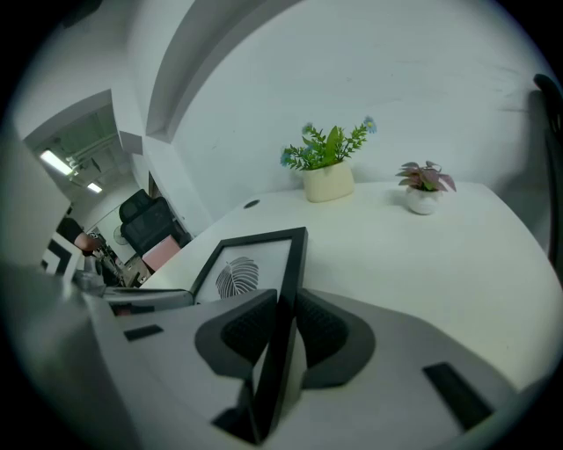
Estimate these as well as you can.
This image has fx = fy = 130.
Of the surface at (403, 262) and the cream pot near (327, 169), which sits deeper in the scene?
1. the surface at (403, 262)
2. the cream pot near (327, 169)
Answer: 2
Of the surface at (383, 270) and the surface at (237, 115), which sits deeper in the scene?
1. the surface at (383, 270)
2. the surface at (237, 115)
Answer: 2
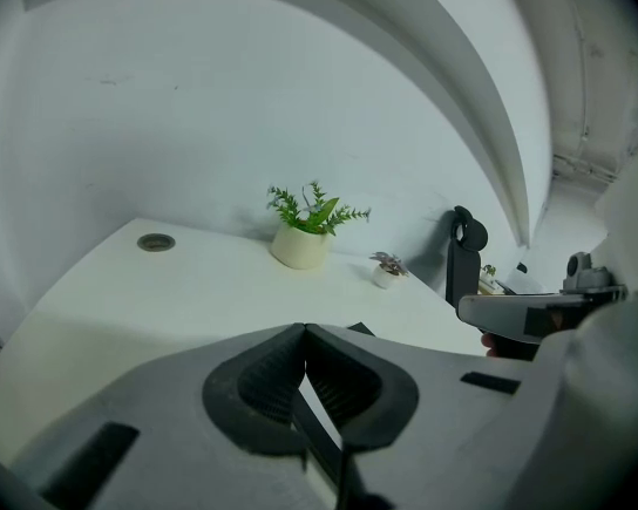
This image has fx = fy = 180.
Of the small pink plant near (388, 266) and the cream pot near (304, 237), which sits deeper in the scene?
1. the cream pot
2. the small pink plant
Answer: 2
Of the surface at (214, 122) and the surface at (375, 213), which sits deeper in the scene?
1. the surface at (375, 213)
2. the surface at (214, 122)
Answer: 1
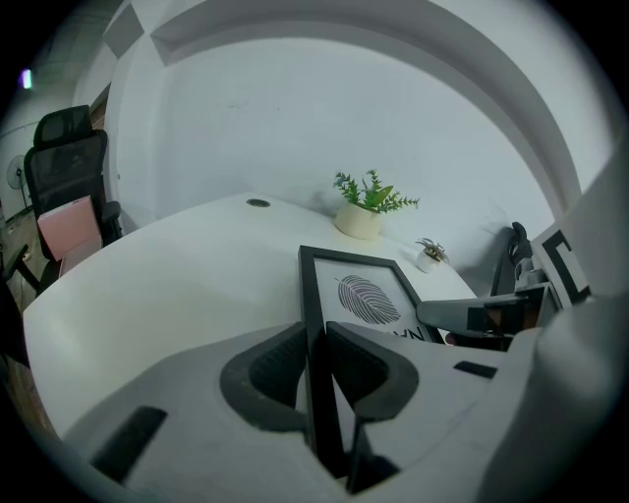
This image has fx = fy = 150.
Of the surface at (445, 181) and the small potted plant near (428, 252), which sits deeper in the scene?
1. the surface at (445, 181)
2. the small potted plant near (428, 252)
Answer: 1
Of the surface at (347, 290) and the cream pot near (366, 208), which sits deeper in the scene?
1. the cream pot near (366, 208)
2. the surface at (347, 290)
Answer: 1
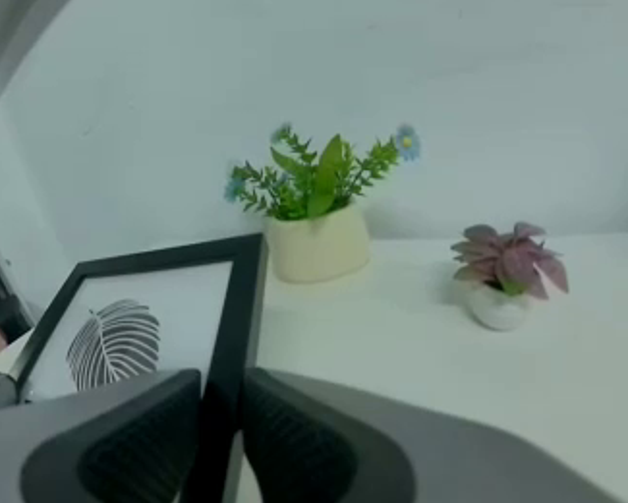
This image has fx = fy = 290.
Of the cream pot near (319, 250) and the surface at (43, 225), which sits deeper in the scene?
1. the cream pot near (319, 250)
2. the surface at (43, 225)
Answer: 2
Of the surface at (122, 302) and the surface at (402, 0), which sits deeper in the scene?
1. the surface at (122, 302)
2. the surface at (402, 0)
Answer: 2
